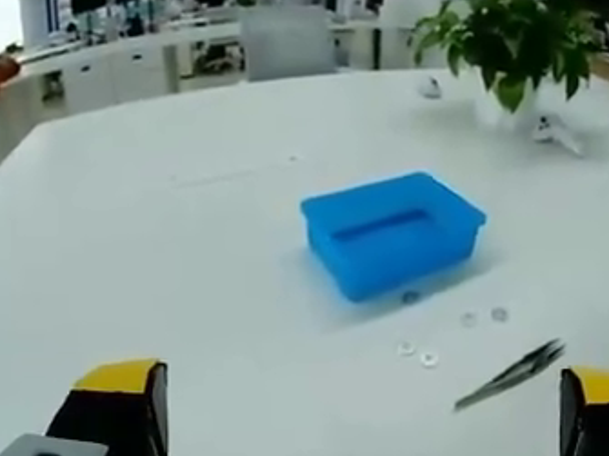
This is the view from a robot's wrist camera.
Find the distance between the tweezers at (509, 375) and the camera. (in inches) Approx. 10.7 in.
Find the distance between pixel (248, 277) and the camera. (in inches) Approx. 15.8 in.
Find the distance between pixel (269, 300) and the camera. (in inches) Approx. 14.6 in.
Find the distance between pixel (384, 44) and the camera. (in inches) Approx. 132.9 in.
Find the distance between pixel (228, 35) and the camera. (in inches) Approx. 100.5 in.
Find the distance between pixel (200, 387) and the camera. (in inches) Approx. 11.5 in.
